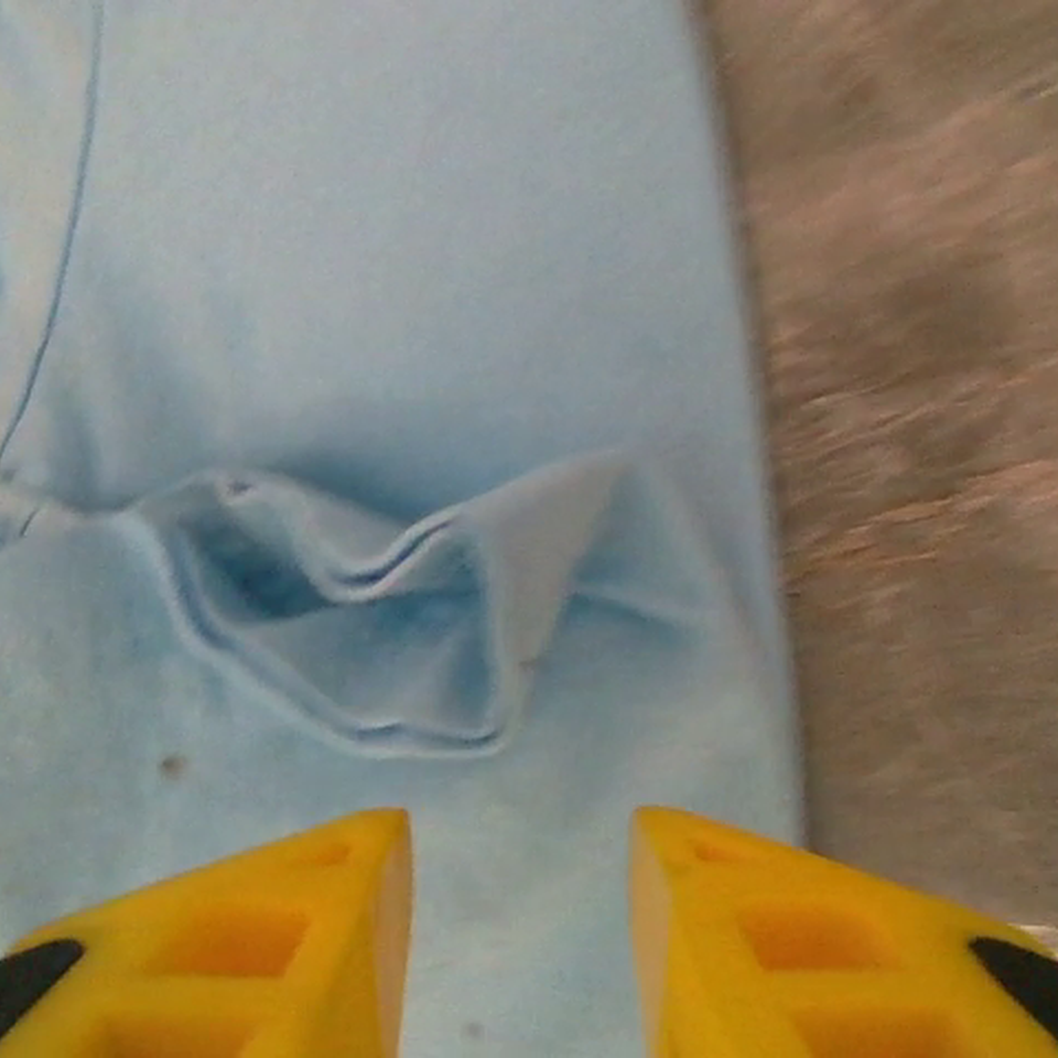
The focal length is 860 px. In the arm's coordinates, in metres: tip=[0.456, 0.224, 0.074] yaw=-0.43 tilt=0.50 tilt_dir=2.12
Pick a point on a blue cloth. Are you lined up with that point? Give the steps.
Blue cloth: pixel (276, 358)
Where the gripper would land: (641, 698)
Gap right in the picture ≈ -0.068 m
Gap up in the picture ≈ 0.052 m
Picture right, in the arm's axes = (cos(yaw), sin(yaw)) = (cos(-0.43), sin(-0.43)) = (0.909, -0.417)
Picture up, in the arm's axes = (-sin(yaw), cos(yaw)) = (0.417, 0.909)
Move = gap right × picture right + gap up × picture up = -0.068 × (0.909, -0.417) + 0.052 × (0.417, 0.909) = (-0.040, 0.076) m
Goal = tip + move = (0.456, 0.224) + (-0.040, 0.076) = (0.416, 0.300) m
Distance to move = √((-0.040)² + 0.076²) = 0.086 m
Lined up (within 0.02 m)? 0.086 ≥ 0.02, so no
